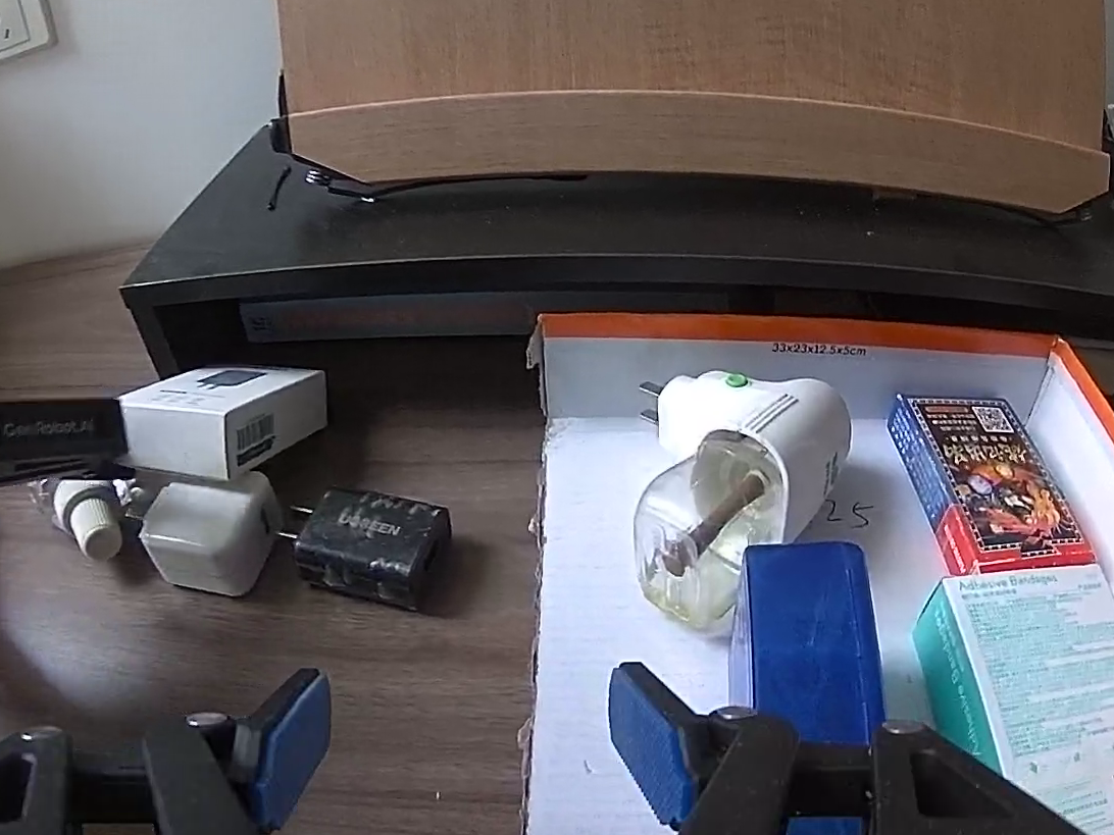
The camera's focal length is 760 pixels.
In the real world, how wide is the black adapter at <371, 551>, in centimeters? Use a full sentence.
The breadth of the black adapter at <371, 551> is about 4.7 cm.

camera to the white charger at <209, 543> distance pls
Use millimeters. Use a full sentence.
The distance between the lens and the white charger at <209, 543> is 248 mm.

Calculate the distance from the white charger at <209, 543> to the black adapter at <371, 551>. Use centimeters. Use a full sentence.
Going straight from the white charger at <209, 543> to the black adapter at <371, 551> covers 5.6 cm.

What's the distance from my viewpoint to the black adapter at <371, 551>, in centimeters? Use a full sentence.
The camera sees the black adapter at <371, 551> at a depth of 24.5 cm.

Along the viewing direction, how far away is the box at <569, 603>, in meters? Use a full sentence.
The box at <569, 603> has a depth from the camera of 0.244 m.

